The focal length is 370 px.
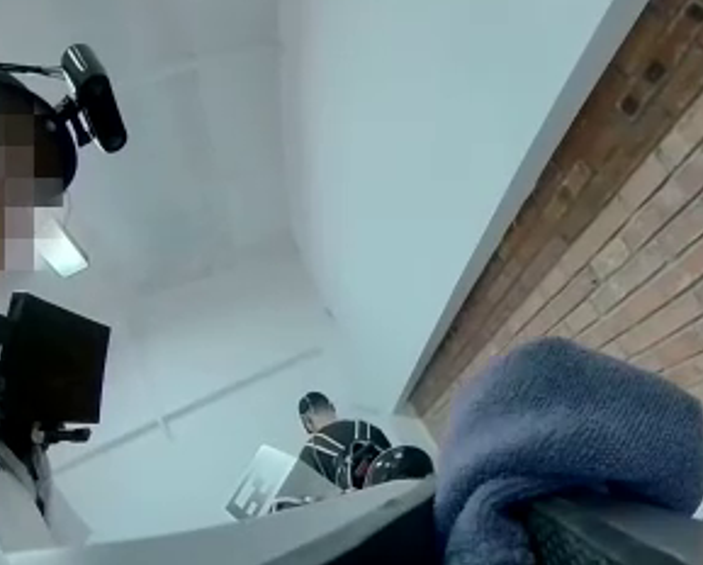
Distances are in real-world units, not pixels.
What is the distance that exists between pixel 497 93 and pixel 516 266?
1.652 feet

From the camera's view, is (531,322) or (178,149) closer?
(531,322)

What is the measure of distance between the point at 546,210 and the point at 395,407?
193.4 centimetres

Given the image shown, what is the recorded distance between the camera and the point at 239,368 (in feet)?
9.444

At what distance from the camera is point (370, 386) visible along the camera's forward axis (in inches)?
104.37

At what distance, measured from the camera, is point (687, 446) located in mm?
60

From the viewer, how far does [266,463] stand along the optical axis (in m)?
0.264

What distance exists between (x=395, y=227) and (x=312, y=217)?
123.1 cm

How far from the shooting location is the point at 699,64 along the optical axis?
0.350m

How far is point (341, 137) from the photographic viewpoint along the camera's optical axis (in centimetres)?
149.2

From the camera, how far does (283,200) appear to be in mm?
2985

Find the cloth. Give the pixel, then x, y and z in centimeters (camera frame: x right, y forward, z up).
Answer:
[567, 427], at (5.0, 7.3, -3.5)

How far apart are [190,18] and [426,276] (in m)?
1.747

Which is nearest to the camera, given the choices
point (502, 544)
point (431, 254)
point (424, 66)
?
point (502, 544)

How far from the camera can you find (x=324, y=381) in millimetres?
2777

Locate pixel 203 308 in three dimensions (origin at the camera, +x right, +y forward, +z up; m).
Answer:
(-1.241, 3.147, -0.201)

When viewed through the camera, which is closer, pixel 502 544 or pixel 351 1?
pixel 502 544

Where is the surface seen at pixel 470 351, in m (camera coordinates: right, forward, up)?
(0.471, 1.410, -0.283)
